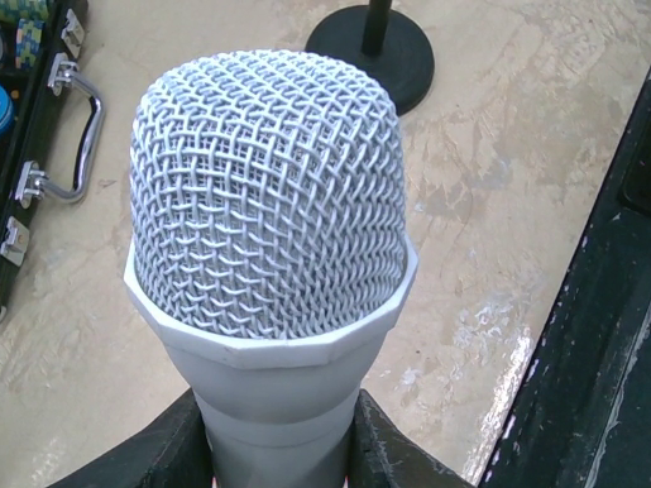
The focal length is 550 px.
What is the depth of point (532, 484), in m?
0.363
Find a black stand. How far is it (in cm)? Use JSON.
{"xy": [389, 53], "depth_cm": 45.2}
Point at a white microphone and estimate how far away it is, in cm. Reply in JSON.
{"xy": [269, 272], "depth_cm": 7.4}
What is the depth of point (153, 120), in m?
0.074
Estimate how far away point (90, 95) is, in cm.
42.9
